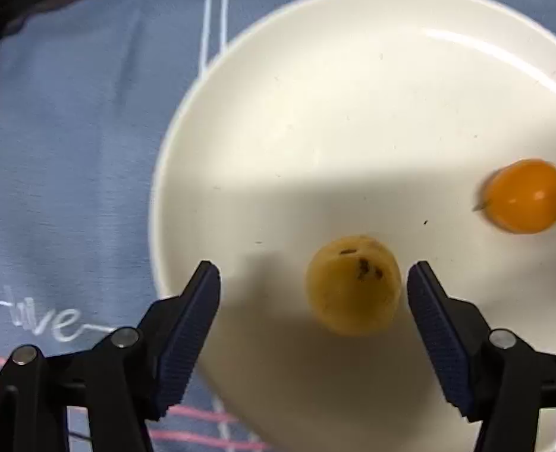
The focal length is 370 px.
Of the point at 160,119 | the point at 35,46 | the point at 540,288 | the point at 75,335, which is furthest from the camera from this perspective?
the point at 35,46

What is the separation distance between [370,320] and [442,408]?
61 mm

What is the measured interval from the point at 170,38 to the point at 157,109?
0.061 metres

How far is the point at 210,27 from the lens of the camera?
21.7cm

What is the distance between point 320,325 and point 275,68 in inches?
5.01

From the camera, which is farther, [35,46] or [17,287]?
[35,46]

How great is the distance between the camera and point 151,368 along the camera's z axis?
74mm

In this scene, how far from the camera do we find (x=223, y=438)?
0.148 m

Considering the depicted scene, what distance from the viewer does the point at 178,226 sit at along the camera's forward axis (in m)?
0.150

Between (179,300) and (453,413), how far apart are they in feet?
0.409

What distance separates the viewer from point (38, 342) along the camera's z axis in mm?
169

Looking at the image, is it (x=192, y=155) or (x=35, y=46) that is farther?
(x=35, y=46)

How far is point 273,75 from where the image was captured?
176 mm

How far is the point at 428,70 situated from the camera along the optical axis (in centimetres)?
17.6

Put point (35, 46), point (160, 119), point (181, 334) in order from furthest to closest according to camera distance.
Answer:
point (35, 46), point (160, 119), point (181, 334)

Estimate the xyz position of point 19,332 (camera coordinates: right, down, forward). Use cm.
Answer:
(-15.4, 7.0, 17.2)

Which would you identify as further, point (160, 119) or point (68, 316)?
point (160, 119)

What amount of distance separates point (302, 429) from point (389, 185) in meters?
0.115

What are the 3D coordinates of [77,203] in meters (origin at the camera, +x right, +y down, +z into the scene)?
(-0.117, -0.009, 0.189)

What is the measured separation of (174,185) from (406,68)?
13.7cm

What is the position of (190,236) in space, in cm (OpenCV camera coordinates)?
(-3.7, 0.5, 15.3)

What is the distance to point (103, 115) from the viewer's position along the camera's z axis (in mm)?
201

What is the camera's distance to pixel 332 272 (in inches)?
4.95
